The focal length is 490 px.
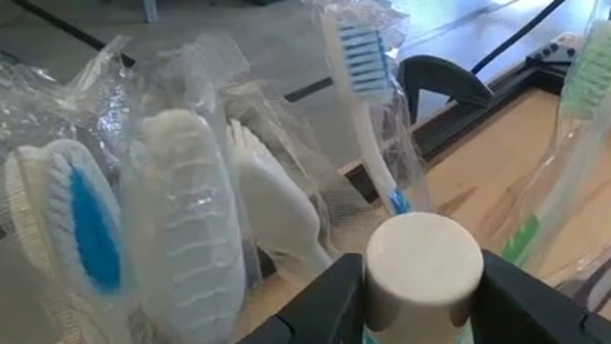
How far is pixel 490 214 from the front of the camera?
12.98 inches

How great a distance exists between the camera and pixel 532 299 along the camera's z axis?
73 mm

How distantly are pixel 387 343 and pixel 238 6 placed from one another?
3485 millimetres

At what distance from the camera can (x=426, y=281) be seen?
0.277ft

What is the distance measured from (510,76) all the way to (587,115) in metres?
0.371

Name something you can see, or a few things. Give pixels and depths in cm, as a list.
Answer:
- white cap (420,265): 8.7 cm

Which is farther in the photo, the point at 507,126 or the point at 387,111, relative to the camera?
the point at 507,126

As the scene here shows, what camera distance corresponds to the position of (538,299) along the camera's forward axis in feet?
0.239

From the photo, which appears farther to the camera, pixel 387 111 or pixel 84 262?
pixel 387 111

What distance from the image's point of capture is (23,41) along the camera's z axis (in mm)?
2953

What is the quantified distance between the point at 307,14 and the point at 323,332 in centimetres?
329.6

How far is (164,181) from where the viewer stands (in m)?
0.078

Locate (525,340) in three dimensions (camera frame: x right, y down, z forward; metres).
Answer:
(0.033, 0.025, 0.069)

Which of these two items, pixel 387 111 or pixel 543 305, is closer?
pixel 543 305

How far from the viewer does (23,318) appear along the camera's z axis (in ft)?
4.546

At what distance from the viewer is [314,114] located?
7.056 feet

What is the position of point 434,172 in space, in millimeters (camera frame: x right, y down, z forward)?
(101, 0, 373)

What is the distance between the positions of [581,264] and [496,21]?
302.2cm
